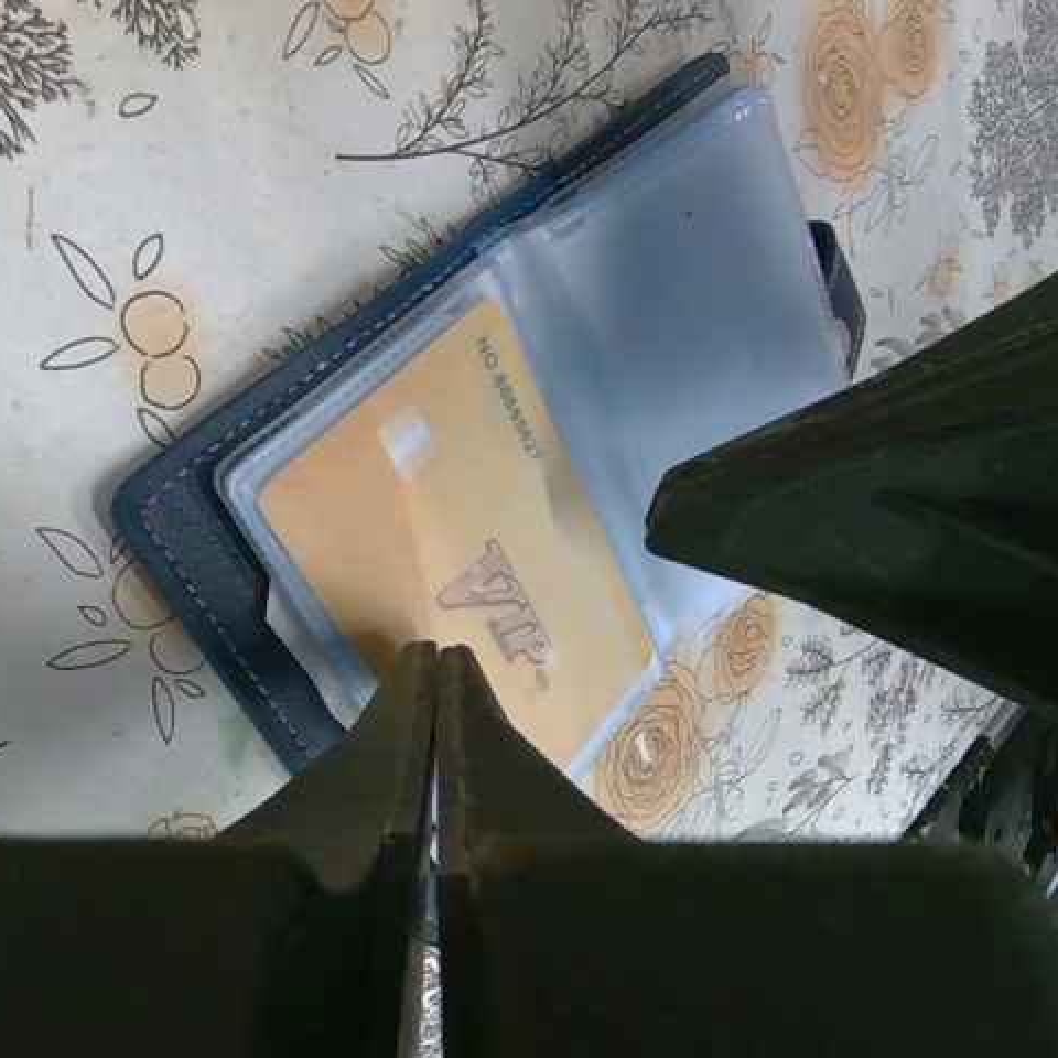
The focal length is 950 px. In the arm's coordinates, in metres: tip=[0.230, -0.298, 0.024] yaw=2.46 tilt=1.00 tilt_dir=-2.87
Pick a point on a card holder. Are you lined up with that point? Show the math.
Card holder: pixel (170, 516)
Where the gripper would land if lowered vertically: (373, 639)
Offset right in the picture ≈ -0.039 m
Offset up in the picture ≈ 0.024 m
Picture right, in the arm's axes = (cos(yaw), sin(yaw)) = (cos(2.46), sin(2.46)) = (-0.777, 0.630)
Picture up, in the arm's axes = (-sin(yaw), cos(yaw)) = (-0.630, -0.777)
Move = offset right * picture right + offset up * picture up = -0.039 * (-0.777, 0.630) + 0.024 * (-0.630, -0.777) = (0.015, -0.043) m
Target = tip + move = (0.230, -0.298) + (0.015, -0.043) = (0.245, -0.341) m
Distance to move = sqrt(0.015^2 + (-0.043)^2) = 0.046 m
Lined up (within 0.02 m)? 0.046 >= 0.02, so no
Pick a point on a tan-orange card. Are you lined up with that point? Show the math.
Tan-orange card: pixel (430, 516)
Where the gripper would land if lowered vertically: (373, 639)
Offset right in the picture ≈ 0.003 m
Offset up in the picture ≈ 0.022 m
Picture right, in the arm's axes = (cos(yaw), sin(yaw)) = (cos(2.46), sin(2.46)) = (-0.777, 0.630)
Picture up, in the arm's axes = (-sin(yaw), cos(yaw)) = (-0.630, -0.777)
Move = offset right * picture right + offset up * picture up = 0.003 * (-0.777, 0.630) + 0.022 * (-0.630, -0.777) = (-0.016, -0.015) m
Target = tip + move = (0.230, -0.298) + (-0.016, -0.015) = (0.214, -0.313) m
Distance to move = sqrt((-0.016)^2 + (-0.015)^2) = 0.022 m
Lined up (within 0.02 m)? 0.022 >= 0.02, so no
